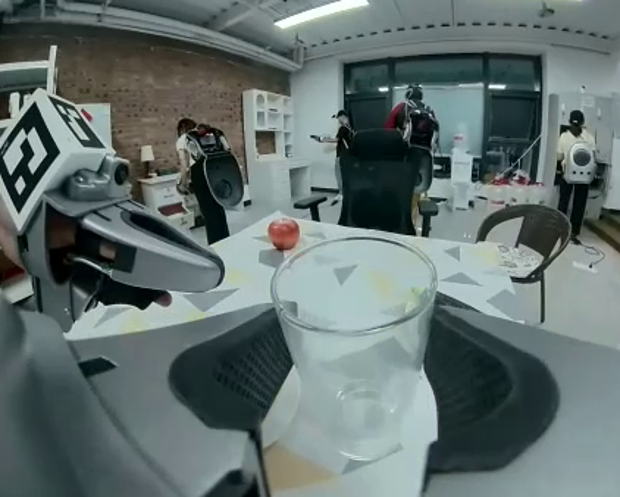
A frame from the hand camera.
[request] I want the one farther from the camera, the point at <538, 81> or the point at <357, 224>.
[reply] The point at <538, 81>
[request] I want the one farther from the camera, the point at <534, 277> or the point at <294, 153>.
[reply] The point at <294, 153>
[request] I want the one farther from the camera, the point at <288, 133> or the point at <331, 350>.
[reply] The point at <288, 133>
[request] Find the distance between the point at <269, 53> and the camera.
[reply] 2.81 meters
